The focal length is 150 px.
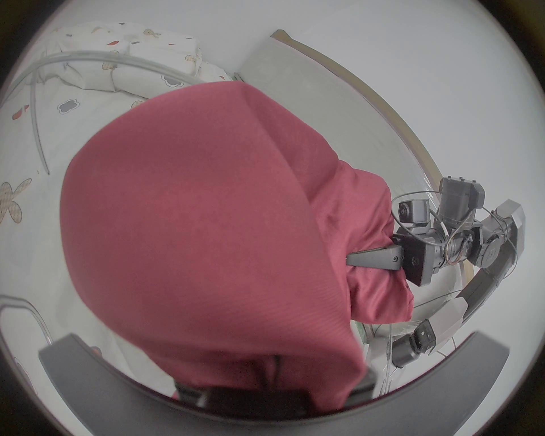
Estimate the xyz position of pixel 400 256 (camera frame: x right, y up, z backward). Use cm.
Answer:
(13.5, -3.9, -12.3)

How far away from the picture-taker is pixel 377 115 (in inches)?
11.96

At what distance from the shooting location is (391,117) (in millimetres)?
352

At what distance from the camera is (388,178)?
31.2 cm

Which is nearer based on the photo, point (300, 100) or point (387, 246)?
point (387, 246)

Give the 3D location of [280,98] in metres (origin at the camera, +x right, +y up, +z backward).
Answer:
(0.033, 0.477, -0.481)

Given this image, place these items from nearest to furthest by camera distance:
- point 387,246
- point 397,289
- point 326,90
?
1. point 397,289
2. point 387,246
3. point 326,90

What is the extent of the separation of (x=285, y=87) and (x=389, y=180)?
51.8 cm

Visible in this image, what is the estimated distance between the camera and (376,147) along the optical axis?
0.320 meters

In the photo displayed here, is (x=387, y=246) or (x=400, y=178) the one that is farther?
(x=400, y=178)

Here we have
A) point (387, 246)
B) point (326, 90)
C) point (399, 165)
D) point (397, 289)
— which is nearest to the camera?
point (397, 289)

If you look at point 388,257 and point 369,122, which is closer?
point 388,257

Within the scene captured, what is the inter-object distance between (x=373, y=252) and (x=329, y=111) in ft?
1.495

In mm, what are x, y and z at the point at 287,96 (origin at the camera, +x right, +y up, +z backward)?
(58, 473, -462)

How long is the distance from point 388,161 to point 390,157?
11mm

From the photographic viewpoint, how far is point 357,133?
1.131ft

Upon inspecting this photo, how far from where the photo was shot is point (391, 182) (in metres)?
0.310

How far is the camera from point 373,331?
344 millimetres

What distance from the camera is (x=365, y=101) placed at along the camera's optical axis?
315mm

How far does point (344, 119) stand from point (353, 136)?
0.064 metres

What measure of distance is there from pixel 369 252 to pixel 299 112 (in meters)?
0.512

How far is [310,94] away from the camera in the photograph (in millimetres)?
408

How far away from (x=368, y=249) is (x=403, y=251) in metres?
0.041
